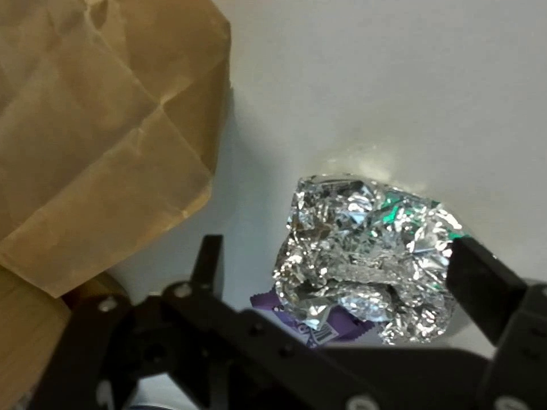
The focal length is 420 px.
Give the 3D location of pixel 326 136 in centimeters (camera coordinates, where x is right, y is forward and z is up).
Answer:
(2.8, 21.9, 3.5)

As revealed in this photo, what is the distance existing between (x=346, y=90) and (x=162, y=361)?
0.497ft

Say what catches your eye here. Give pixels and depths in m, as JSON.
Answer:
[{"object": "purple wrapper", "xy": [345, 324], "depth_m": 0.240}, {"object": "crumpled foil", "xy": [367, 257], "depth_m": 0.213}]

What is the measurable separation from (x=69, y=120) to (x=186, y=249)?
0.12 metres

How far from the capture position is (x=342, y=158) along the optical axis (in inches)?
8.73

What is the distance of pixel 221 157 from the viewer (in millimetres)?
239

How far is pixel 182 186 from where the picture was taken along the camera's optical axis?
16.7 centimetres

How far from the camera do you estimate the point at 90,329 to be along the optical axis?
0.10 m

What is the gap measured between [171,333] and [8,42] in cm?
13.3

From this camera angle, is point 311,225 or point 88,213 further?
point 311,225

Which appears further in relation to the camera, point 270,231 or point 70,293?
point 70,293

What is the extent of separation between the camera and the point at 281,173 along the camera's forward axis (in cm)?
23.4

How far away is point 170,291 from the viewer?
0.11m

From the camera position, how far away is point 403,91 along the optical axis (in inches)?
7.91

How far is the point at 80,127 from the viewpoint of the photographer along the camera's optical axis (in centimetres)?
16.8

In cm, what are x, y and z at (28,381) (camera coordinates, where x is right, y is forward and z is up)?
(-14.7, 24.4, -10.6)

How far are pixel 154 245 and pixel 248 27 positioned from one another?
0.496 ft

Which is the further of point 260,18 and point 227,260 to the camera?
point 227,260
